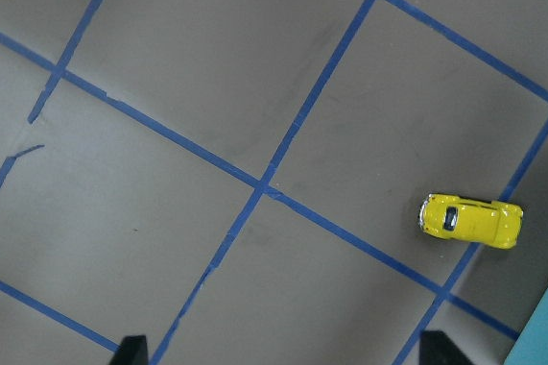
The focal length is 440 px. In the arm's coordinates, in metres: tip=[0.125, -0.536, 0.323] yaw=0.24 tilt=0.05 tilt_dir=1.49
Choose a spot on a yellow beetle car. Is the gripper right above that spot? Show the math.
Yellow beetle car: pixel (449, 215)
Going straight down, the gripper lands at: (255, 219)
Offset right in the image: about 0.201 m
Offset up in the image: about 0.005 m
Image right, in the arm's axes = (cos(yaw), sin(yaw)) = (cos(0.24), sin(0.24)) = (0.971, 0.238)
Image up, in the arm's axes = (-sin(yaw), cos(yaw)) = (-0.238, 0.971)
Move = offset right * image right + offset up * image up = 0.201 * (0.971, 0.238) + 0.005 * (-0.238, 0.971) = (0.194, 0.053) m
Goal = tip + move = (0.125, -0.536) + (0.194, 0.053) = (0.319, -0.483) m
Length of the move = sqrt(0.194^2 + 0.053^2) = 0.201 m
Lined up (within 0.02 m)? 0.201 >= 0.02, so no
